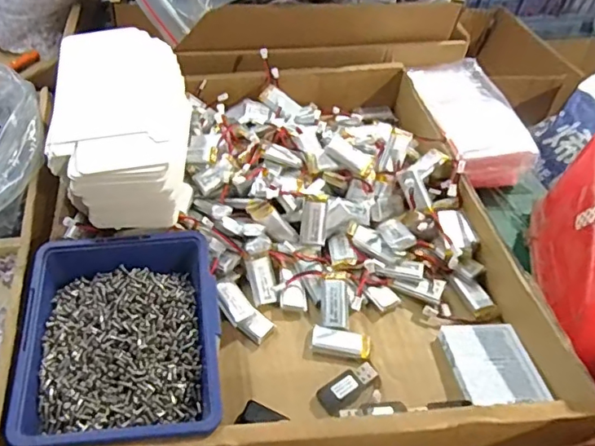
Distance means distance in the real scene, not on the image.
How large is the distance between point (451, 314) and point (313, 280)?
0.108 m

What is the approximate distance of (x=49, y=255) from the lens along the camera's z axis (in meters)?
0.350

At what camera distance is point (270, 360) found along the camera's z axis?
1.265 feet

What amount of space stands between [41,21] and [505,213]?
58.3 centimetres

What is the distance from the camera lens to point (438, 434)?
1.056ft

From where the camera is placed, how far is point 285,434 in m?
0.302

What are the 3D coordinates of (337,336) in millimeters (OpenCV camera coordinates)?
(26, 83, 396)

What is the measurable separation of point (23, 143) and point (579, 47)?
62.85 inches

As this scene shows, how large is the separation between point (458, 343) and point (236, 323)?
0.522 ft

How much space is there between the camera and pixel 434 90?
0.556 meters

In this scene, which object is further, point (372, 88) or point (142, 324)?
point (372, 88)

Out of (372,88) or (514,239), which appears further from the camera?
(372,88)

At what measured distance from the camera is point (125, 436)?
0.939ft

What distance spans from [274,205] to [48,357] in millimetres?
209

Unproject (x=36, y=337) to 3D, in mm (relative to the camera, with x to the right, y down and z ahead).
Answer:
(-169, 75, 319)

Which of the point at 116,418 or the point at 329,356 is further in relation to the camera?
the point at 329,356

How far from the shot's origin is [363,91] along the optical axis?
1.898ft

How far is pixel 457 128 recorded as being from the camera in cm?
51.6

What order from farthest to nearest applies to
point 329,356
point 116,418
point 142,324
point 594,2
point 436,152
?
point 594,2 > point 436,152 > point 329,356 > point 142,324 > point 116,418

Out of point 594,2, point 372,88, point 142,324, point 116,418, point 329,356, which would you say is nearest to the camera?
point 116,418

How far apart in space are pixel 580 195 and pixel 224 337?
0.942 feet

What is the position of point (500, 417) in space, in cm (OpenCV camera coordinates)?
(11.3, 11.0, 32.5)

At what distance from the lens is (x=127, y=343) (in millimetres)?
342
